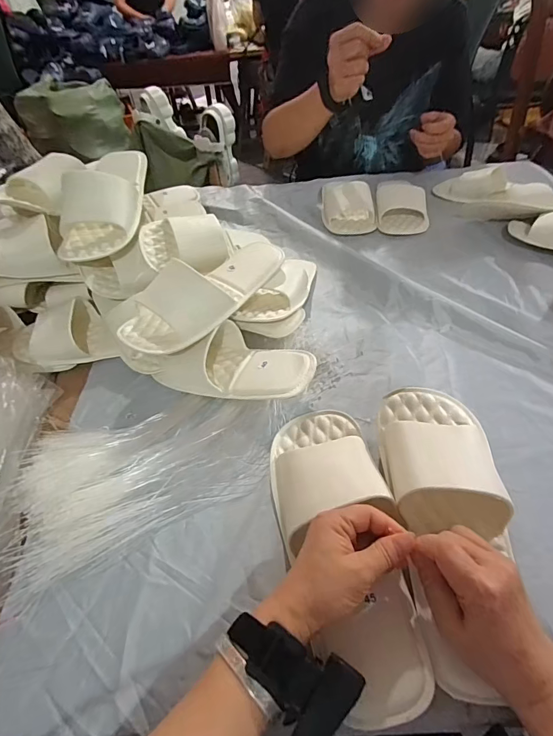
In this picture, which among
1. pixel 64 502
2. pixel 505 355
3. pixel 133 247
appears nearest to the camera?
pixel 64 502

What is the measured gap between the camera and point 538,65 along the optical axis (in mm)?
1189

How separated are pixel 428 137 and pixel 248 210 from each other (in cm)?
38.7

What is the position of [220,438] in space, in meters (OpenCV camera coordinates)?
(-0.066, 0.083, 0.474)

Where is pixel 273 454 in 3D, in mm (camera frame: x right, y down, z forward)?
(-3, 96, 441)

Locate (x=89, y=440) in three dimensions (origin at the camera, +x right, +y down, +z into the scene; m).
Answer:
(-0.227, 0.088, 0.486)

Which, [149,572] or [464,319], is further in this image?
[464,319]

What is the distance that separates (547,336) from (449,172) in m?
0.558

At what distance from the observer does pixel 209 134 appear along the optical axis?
46.40 inches

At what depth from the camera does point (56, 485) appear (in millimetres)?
435

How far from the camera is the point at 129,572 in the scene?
38.8 cm

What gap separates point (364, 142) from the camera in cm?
97.7

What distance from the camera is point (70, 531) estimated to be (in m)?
0.408

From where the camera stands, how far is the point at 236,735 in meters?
0.253

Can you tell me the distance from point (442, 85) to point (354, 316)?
717mm

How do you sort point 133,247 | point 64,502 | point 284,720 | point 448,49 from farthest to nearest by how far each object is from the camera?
point 448,49 → point 133,247 → point 64,502 → point 284,720

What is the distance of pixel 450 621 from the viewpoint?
290 millimetres

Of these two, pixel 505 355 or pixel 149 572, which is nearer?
pixel 149 572

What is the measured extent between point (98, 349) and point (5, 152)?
1028 millimetres

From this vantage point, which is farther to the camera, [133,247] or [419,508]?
[133,247]

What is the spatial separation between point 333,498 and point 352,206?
601 mm

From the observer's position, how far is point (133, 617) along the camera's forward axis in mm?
364

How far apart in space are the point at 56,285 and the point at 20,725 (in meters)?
0.562
